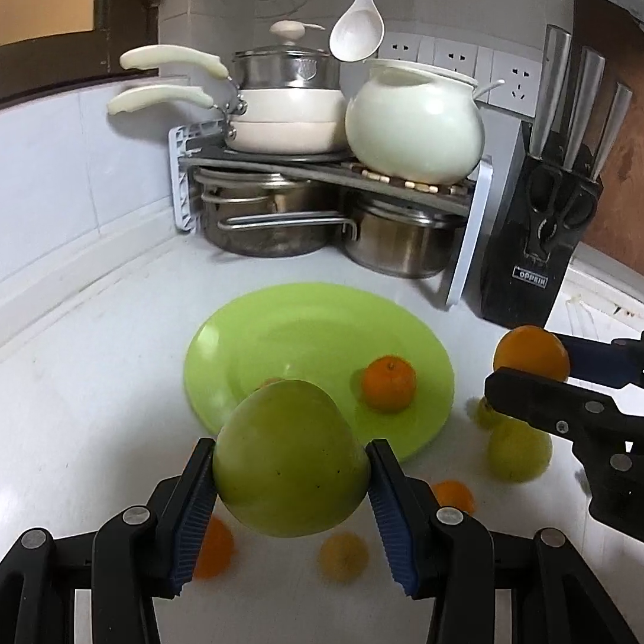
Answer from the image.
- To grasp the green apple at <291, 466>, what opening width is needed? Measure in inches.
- 1.6 inches
